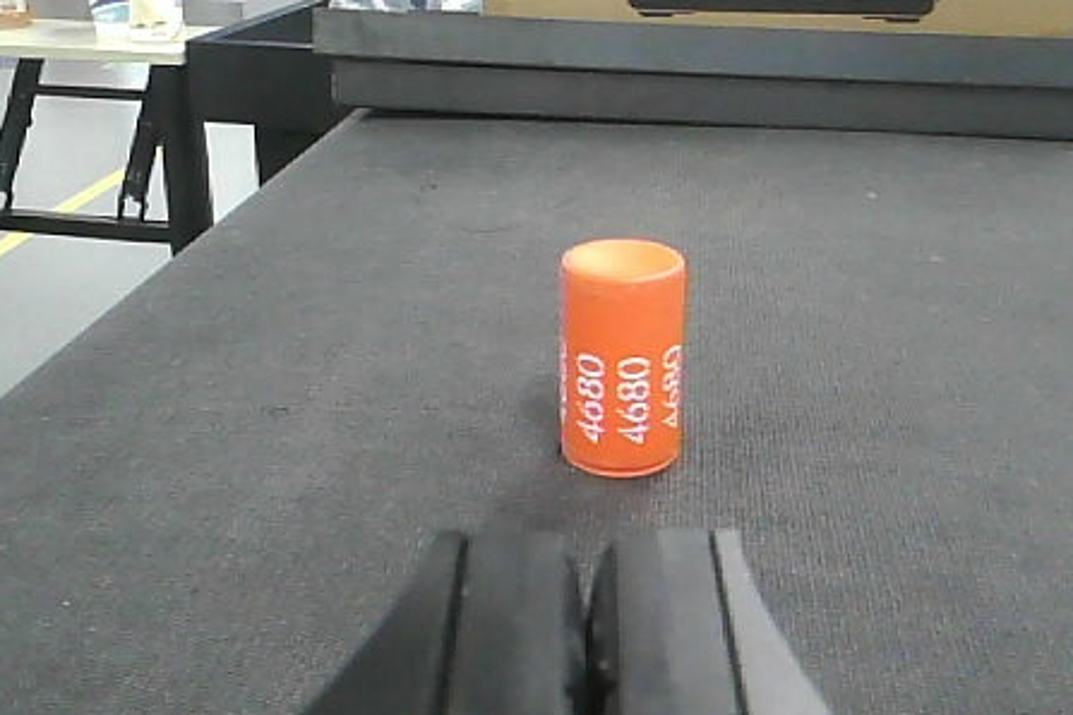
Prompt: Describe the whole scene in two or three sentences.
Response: An orange cylinder with white numbers printed around it stands upright on a dark grey, textured surface, with black gripper fingers in front of it. A dark raised edge runs along the back of the surface. In the background at the left there is a light-topped table with black legs and a yellow line on the floor.

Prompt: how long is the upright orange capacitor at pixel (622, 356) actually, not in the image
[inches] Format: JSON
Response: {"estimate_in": 3.5}

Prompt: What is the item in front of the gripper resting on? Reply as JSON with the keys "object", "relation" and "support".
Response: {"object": "orange cylinder", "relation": "on", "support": "dark grey surface"}

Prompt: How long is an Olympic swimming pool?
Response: 50 metres

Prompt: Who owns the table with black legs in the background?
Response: The photo doesn't show who owns the table, so I can't tell.

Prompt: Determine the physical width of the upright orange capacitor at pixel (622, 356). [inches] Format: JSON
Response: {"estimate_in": 1.8}

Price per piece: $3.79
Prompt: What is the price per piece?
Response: $3.79

